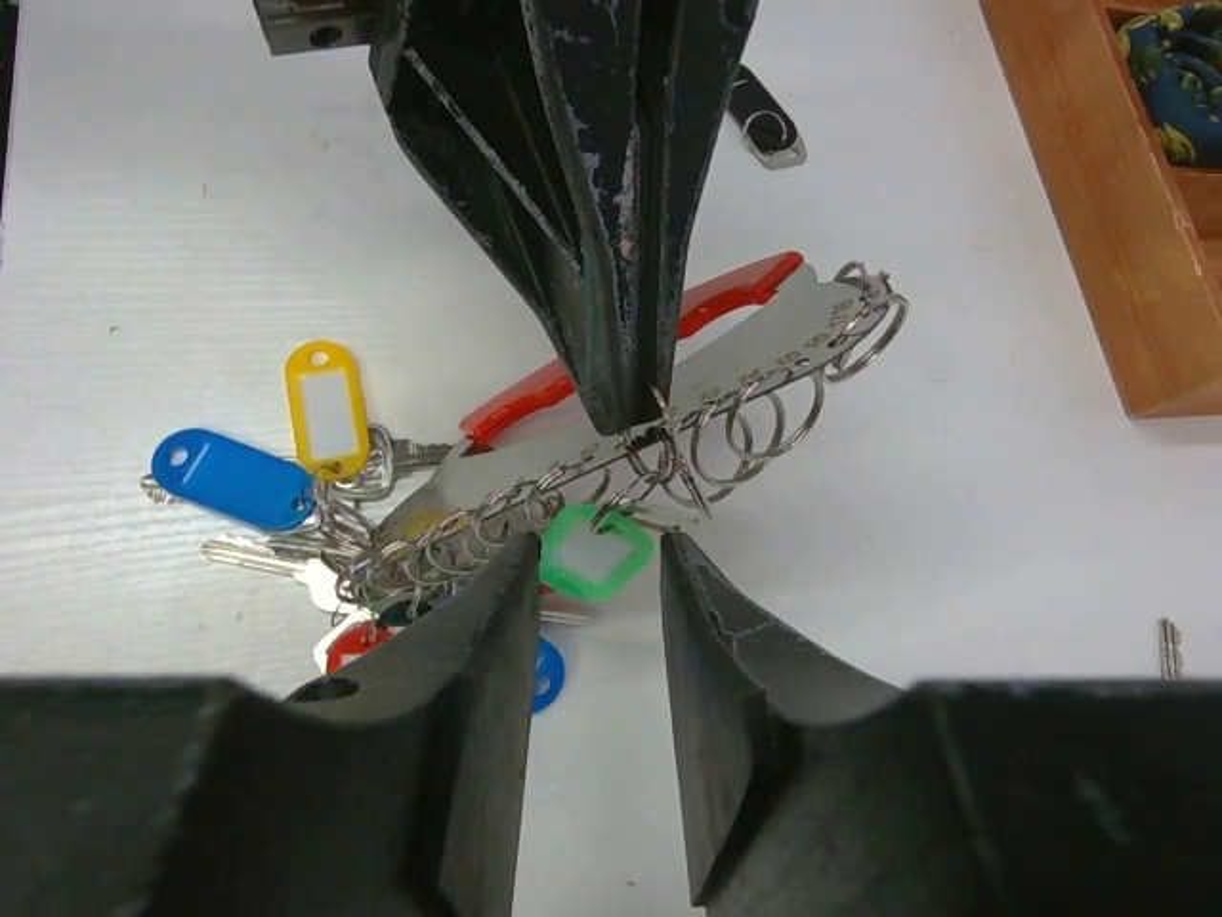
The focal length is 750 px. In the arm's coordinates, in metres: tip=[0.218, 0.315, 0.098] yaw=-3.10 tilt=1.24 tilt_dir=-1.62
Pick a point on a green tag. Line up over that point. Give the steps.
Green tag: at (587, 564)
Where the gripper would land: (593, 553)
Offset right in the image ≈ 0.000 m
Offset up in the image ≈ -0.002 m
Image right, in the arm's axes = (cos(yaw), sin(yaw)) = (cos(-3.10), sin(-3.10)) = (-0.999, -0.042)
Image up, in the arm's axes = (-sin(yaw), cos(yaw)) = (0.042, -0.999)
Move = offset right × image right + offset up × image up = 0.000 × (-0.999, -0.042) + (-0.002) × (0.042, -0.999) = (0.000, 0.002) m
Target = tip + move = (0.218, 0.315) + (0.000, 0.002) = (0.218, 0.317) m
Distance to move = √(0.000² + 0.002²) = 0.002 m
Lined up before moving (within 0.02 m)? 0.002 < 0.02, so yes
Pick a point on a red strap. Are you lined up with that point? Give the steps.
Red strap: at (718, 300)
Where the gripper would land: (593, 553)
Offset right in the image ≈ 0.037 m
Offset up in the image ≈ 0.073 m
Image right, in the arm's axes = (cos(yaw), sin(yaw)) = (cos(-3.10), sin(-3.10)) = (-0.999, -0.042)
Image up, in the arm's axes = (-sin(yaw), cos(yaw)) = (0.042, -0.999)
Move = offset right × image right + offset up × image up = 0.037 × (-0.999, -0.042) + 0.073 × (0.042, -0.999) = (-0.034, -0.074) m
Target = tip + move = (0.218, 0.315) + (-0.034, -0.074) = (0.184, 0.241) m
Distance to move = √((-0.034)² + (-0.074)²) = 0.081 m
Lined up (within 0.02 m)? 0.081 ≥ 0.02, so no
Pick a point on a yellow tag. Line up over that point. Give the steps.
Yellow tag: at (319, 371)
Where the gripper would land: (593, 553)
Offset right in the image ≈ -0.072 m
Offset up in the image ≈ 0.072 m
Image right, in the arm's axes = (cos(yaw), sin(yaw)) = (cos(-3.10), sin(-3.10)) = (-0.999, -0.042)
Image up, in the arm's axes = (-sin(yaw), cos(yaw)) = (0.042, -0.999)
Move = offset right × image right + offset up × image up = -0.072 × (-0.999, -0.042) + 0.072 × (0.042, -0.999) = (0.075, -0.069) m
Target = tip + move = (0.218, 0.315) + (0.075, -0.069) = (0.293, 0.246) m
Distance to move = √(0.075² + (-0.069)²) = 0.102 m
Lined up before moving (within 0.02 m)? 0.102 ≥ 0.02, so no
